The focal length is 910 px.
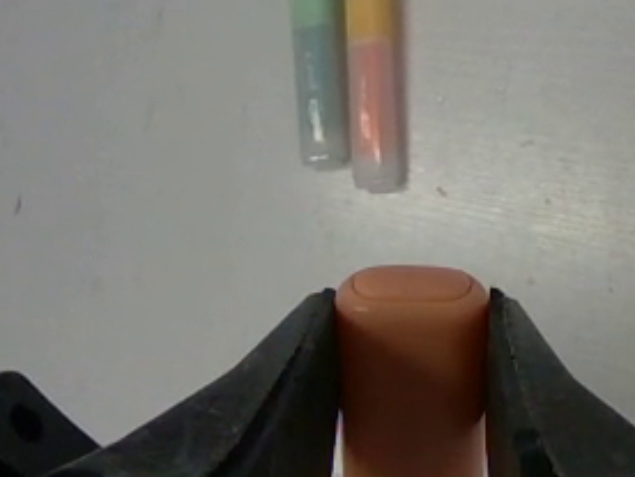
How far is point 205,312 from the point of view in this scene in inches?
19.86

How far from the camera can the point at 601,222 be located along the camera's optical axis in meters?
0.402

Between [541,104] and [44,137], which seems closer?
[541,104]

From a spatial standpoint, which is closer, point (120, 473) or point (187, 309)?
point (120, 473)

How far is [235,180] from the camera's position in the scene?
503 millimetres

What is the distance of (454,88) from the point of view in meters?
0.445

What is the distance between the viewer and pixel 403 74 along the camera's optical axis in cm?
45.8

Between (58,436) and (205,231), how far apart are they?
32.9cm

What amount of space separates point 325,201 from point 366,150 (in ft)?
0.125

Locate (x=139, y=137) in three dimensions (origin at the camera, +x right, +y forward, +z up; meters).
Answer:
(-0.101, 0.538, 0.059)

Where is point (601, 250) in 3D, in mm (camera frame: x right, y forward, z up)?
(130, 401, -5)

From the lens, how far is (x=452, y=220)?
0.439 meters

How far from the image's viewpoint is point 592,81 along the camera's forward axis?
41.0cm

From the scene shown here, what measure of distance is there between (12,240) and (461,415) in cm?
48.4

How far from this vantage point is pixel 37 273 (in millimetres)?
566

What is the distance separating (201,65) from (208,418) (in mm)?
444

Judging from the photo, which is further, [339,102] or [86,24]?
[86,24]

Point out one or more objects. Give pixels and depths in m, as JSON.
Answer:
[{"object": "orange-capped pen", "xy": [373, 74], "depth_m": 0.451}, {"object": "green-capped pen", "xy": [314, 58], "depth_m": 0.468}, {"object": "orange cap", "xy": [415, 397], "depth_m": 0.140}]
